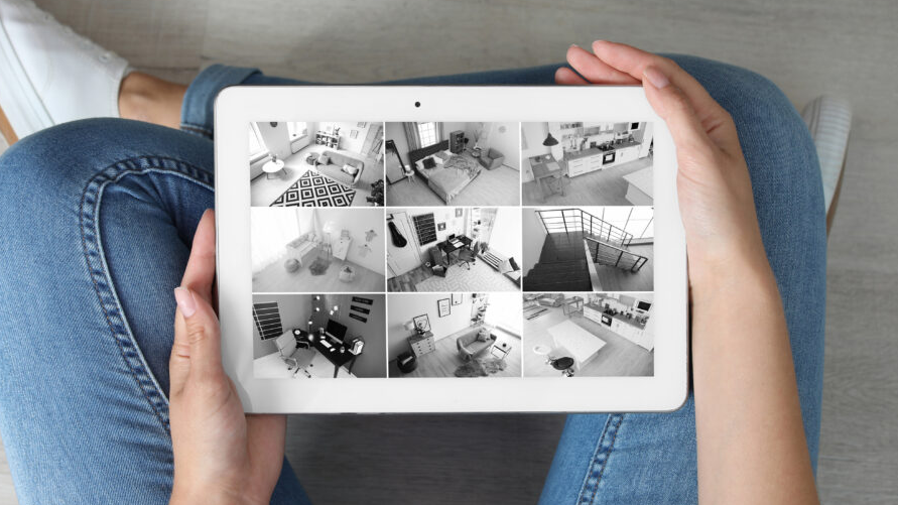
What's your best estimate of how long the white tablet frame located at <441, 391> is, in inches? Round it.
9 in.
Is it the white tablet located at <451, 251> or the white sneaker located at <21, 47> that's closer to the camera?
The white tablet.
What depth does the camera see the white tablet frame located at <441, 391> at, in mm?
355 mm.
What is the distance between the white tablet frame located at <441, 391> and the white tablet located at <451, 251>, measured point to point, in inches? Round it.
3 in.
